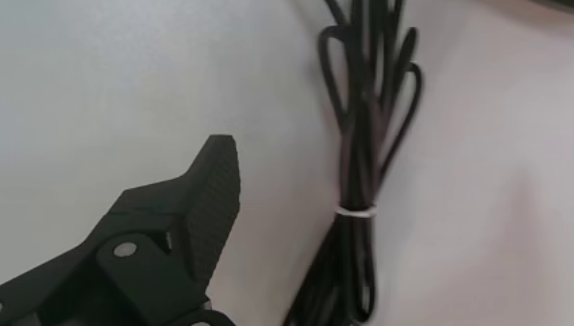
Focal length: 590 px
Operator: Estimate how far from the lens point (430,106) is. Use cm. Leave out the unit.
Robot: 20.0
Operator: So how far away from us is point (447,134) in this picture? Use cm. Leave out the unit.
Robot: 20.2
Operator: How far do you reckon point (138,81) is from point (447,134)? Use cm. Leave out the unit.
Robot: 10.4
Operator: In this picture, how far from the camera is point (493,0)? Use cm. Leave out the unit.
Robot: 19.9
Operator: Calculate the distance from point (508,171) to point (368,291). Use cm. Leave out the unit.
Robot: 6.7
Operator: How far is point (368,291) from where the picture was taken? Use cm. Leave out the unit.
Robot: 18.9
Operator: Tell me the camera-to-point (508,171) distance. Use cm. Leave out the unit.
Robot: 20.4
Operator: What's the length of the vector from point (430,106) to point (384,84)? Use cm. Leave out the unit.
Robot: 2.3
